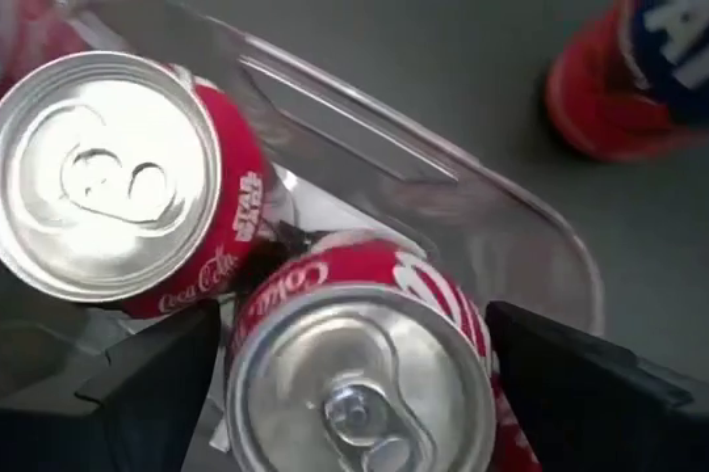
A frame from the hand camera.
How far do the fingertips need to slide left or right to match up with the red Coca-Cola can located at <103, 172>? 5.7 cm to the left
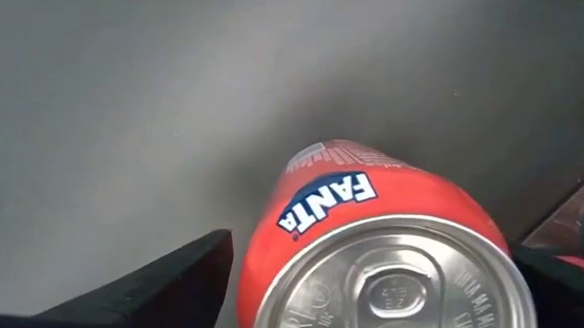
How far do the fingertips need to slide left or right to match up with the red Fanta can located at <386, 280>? 0.3 cm to the right
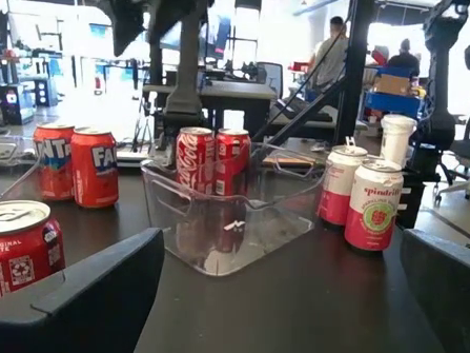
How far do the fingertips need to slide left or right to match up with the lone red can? 17.9 cm to the left
